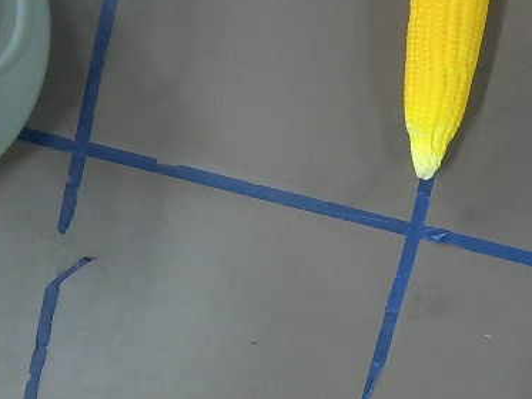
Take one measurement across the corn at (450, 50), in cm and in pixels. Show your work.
Actual size ≈ 4.5 cm
Opposite edges: (407, 45), (478, 54)
Size in the image = √((478 − 407)² + (54 − 45)²) = 72 px
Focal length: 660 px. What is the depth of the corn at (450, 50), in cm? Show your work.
Depth = focal length × actual size ÷ size in the image = 660 × 4.5 ÷ 72 = 41.2 cm
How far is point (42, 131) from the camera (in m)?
0.46
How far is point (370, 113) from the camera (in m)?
0.46
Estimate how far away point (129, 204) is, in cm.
47.1
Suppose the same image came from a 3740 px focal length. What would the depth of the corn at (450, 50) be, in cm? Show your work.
Depth = focal length × actual size ÷ size in the image = 3740 × 4.5 ÷ 72 = 233.8 cm
